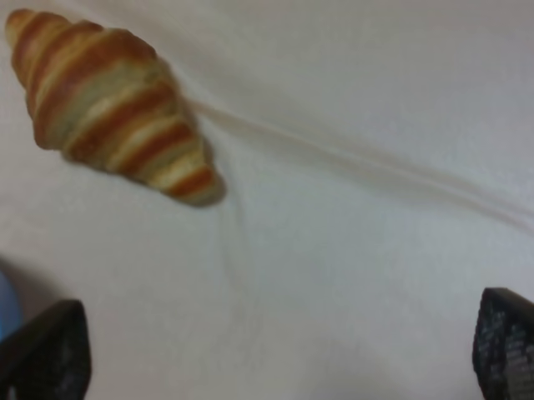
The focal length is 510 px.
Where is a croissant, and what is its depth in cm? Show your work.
Location: (109, 100)
Edges: (90, 166), (138, 38)
Apparent size = sqrt((138 - 90)^2 + (166 - 38)^2) = 137 px
Physical size ≈ 7.9 cm
Depth = focal length * physical size / apparent size = 510 * 7.9 / 137 = 29.4 cm
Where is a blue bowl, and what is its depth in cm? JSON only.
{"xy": [2, 304], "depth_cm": 27.2}
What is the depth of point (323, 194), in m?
0.337
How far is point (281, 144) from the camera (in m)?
0.335
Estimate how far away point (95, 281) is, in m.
0.312
